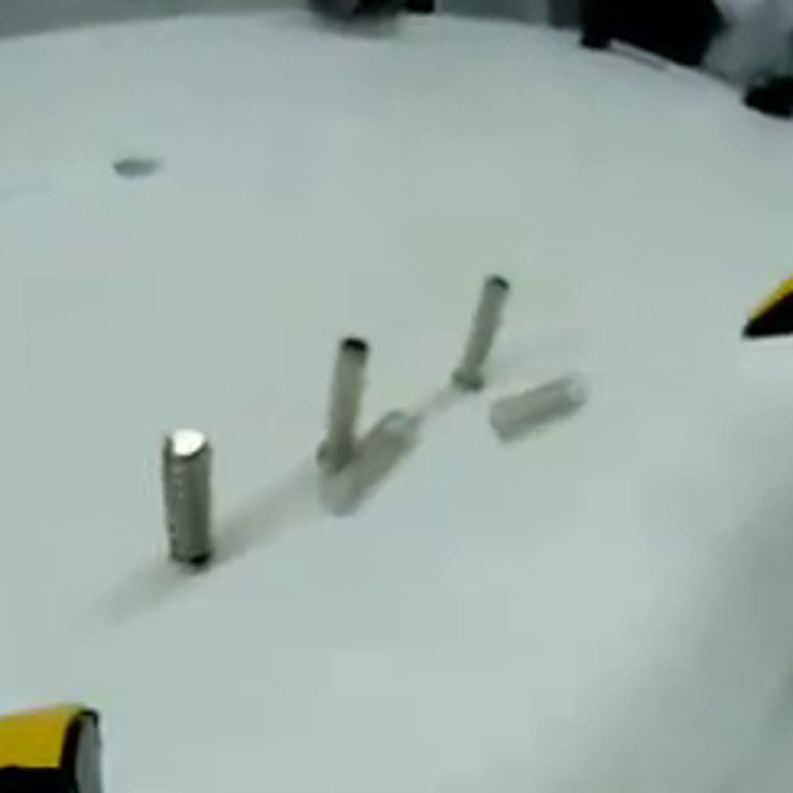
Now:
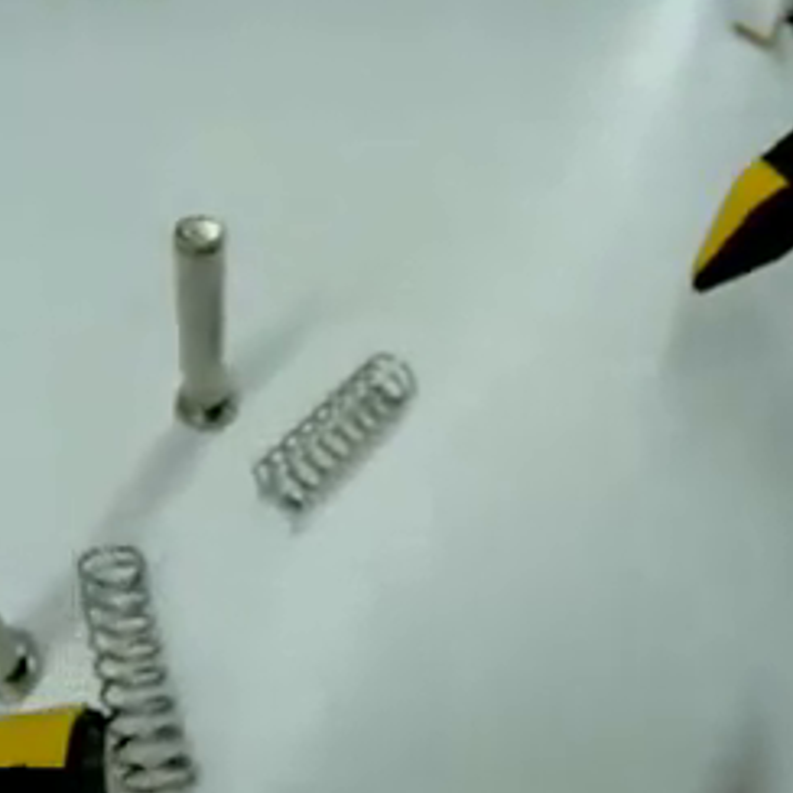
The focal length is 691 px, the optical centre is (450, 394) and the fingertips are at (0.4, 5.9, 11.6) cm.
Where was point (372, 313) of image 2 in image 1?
[573, 356]
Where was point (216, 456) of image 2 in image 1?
[462, 408]
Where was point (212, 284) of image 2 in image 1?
[498, 310]
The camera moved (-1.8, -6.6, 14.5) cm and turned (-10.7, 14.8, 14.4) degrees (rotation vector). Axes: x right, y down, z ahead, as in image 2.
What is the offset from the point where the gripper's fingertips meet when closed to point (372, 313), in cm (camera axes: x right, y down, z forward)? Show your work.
In image 1: (573, 356)
Lens distortion: small
Without the rotation = (573, 356) rotated by (10.7, -14.8, -14.4) degrees = (365, 218)
Disparity in y = 218 - 313 = -95 px
Pixels from centre = 218 - 394 = -176 px
Depth = (focal length * move down - pixels from centre * move ahead) / disparity = (691 * (-6.6) - (-176) * 14.5) / (-95) = (-4560.6 - (-2552)) / (-95) = -2008.6 / (-95) = 21.1 cm
Right of the camera = (x - centre x) * depth / focal length = (372 - 450) * 21.1 / 691 = -2.4 cm
Down from the camera = (y - centre y) * depth / focal length = (313 - 394) * 21.1 / 691 = -2.5 cm
From the fingertips = (right, down, depth) - fingertips = (-2.4, -2.5, 21.1) - (0.4, 5.9, 11.6) = (-2.8, -8.4, 9.5) cm
Between the fingers? no
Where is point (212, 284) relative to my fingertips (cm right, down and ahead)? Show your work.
In image 1: (498, 310)
Lens distortion: small
Without the rotation = (498, 310) rotated by (10.7, -14.8, -14.4) degrees = (276, 185)
Disparity in y = 185 - 284 = -99 px
Pixels from centre = 185 - 394 = -209 px
Depth = (focal length * move down - pixels from centre * move ahead) / disparity = (691 * (-6.6) - (-209) * 14.5) / (-99) = (-4560.6 - (-3030.5)) / (-99) = -1530.1 / (-99) = 15.5 cm
Right of the camera: about -5.6 cm
Down from the camera: about -2.6 cm
From the fingertips = (right, down, depth) - fingertips = (-5.6, -2.6, 15.5) - (0.4, 5.9, 11.6) = (-6.0, -8.5, 3.9) cm
Between the fingers? no
